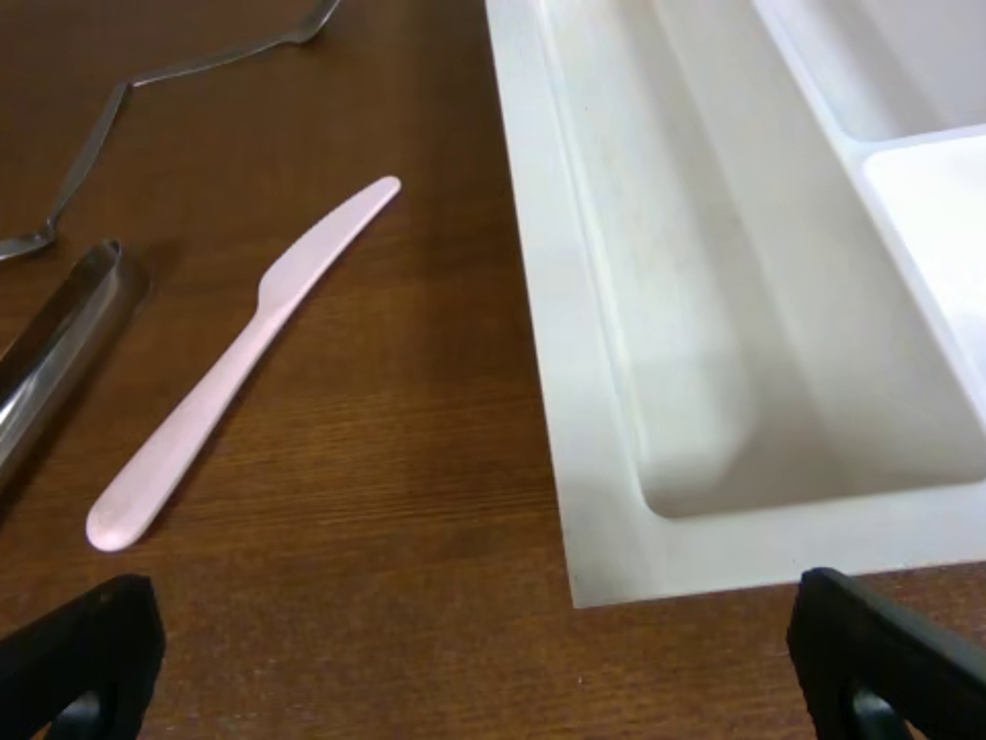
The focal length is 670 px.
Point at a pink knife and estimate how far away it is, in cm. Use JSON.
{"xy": [138, 492], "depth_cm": 21.8}
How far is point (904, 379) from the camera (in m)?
0.169
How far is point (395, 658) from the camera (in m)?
0.183
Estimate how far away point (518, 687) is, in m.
0.175
